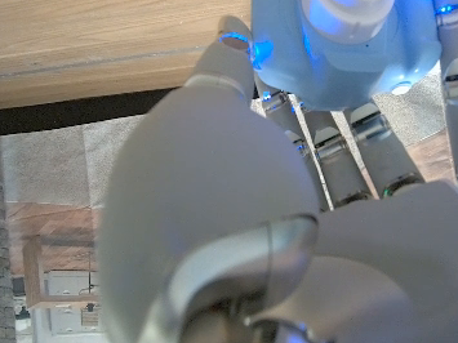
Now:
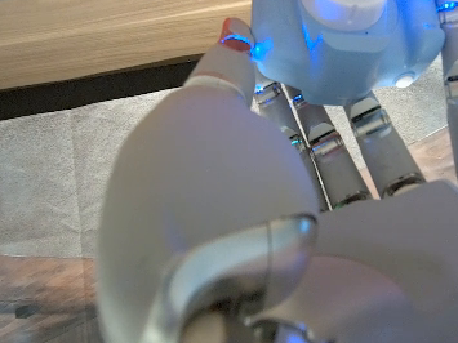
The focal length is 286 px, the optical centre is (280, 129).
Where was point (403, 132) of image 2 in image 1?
[401, 135]
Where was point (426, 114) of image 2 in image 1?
[421, 124]
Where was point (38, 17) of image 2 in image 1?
[181, 60]
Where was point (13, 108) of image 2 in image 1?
[128, 108]
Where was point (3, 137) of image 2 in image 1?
[125, 128]
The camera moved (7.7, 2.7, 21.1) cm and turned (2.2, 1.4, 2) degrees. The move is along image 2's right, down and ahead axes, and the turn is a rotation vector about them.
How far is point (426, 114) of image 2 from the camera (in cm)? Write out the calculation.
In image 1: (421, 124)
Lens distortion: small
Corrected for the turn = (421, 124) rotated by (-2.2, -1.4, -2) degrees = (412, 130)
Shift in y = 130 - 114 = 16 px
Pixels from centre = 130 - 129 = 1 px
Depth = (focal length · move down - pixels from centre · move ahead) / shift = (286 · 2.7 - 1 · 21.1) / 16 = (772.2 - 21.1) / 16 = 751.1 / 16 = 46.9 cm
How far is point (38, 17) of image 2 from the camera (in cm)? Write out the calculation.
In image 1: (181, 60)
Lens distortion: small, but non-square pixels can throw off triangulation
Depth by eye ≈ 33.4 cm
